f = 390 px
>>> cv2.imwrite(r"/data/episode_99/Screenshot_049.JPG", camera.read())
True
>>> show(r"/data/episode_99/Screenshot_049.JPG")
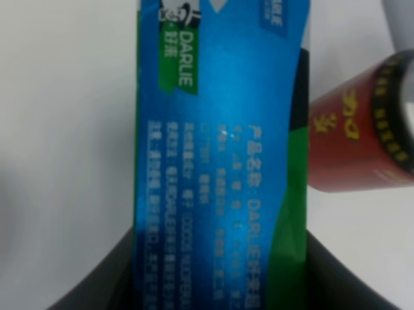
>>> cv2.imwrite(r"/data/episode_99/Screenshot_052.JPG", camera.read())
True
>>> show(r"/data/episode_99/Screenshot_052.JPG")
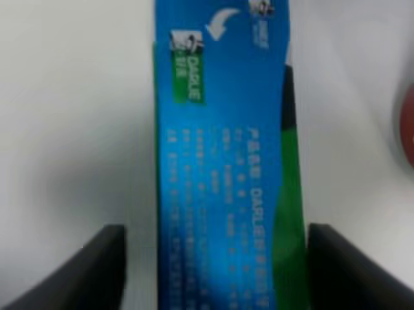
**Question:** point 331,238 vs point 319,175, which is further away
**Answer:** point 319,175

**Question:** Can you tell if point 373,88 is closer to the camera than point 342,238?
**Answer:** no

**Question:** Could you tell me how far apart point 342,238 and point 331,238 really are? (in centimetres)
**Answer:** 0.4

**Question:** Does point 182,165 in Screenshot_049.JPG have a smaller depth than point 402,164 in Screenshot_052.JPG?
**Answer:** yes

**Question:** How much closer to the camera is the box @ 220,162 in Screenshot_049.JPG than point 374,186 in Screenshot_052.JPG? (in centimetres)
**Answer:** 6.0

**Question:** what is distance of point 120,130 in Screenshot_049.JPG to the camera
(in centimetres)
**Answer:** 25.4

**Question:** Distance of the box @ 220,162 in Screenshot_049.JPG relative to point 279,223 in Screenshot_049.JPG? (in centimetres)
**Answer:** 2.3

